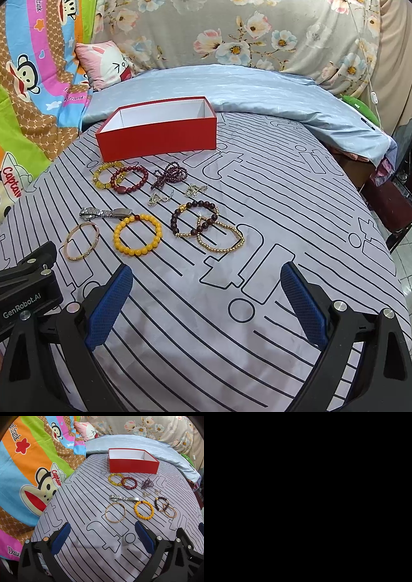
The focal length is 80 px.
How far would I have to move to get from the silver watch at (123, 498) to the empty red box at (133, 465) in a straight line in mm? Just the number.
160
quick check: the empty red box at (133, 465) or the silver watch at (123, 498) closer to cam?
silver watch
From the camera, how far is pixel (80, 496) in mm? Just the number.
258
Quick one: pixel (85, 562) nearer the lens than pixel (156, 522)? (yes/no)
Yes
